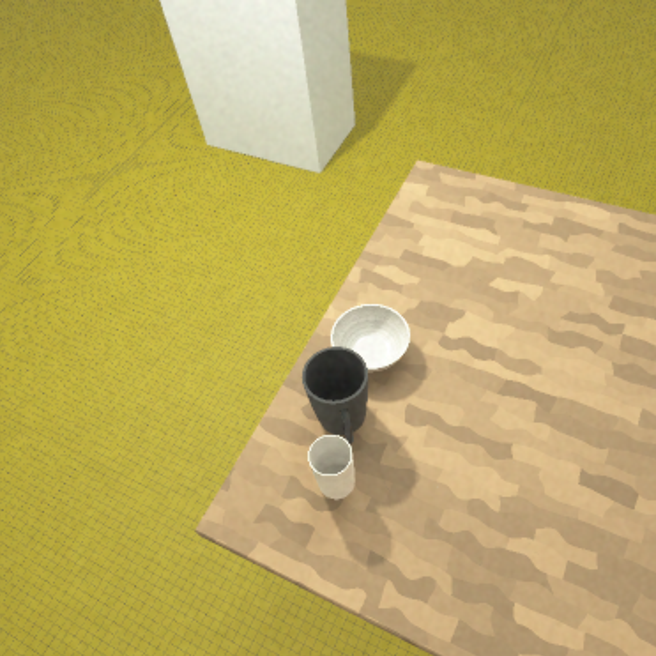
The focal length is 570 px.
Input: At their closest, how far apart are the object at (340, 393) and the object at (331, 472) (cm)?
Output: 1.4 cm
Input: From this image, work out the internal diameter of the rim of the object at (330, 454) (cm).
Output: 5.7 cm
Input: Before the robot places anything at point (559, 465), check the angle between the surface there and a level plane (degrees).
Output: 0°
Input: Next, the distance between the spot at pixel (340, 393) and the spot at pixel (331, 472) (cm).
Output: 13.5 cm
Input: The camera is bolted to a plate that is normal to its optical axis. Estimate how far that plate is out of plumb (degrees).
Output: 54°
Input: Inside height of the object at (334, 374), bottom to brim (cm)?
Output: 11.8 cm
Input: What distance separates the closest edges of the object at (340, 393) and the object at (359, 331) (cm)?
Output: 1.9 cm
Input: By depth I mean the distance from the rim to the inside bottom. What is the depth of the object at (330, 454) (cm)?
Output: 9.5 cm
